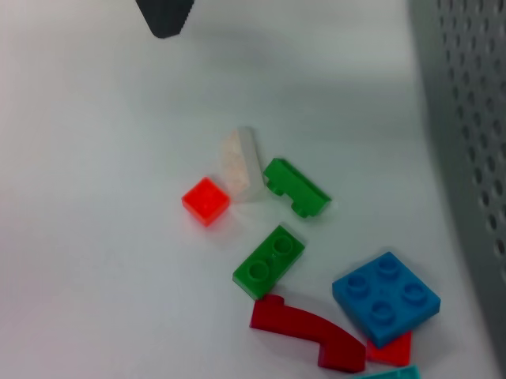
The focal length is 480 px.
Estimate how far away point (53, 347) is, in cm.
19.9
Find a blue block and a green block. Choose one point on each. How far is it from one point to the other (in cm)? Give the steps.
Blue block: at (386, 298), depth ≈ 19.9 cm
Green block: at (269, 260), depth ≈ 21.0 cm
Gap in the image plane ≈ 5.0 cm
Depth gap = 21.0 - 19.9 = 1.1 cm
Distance = √(gap in the image plane² + depth gap²) = √(5.0² + 1.1²) = 5.1 cm
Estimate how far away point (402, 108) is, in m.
0.256
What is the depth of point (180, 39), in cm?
26.7
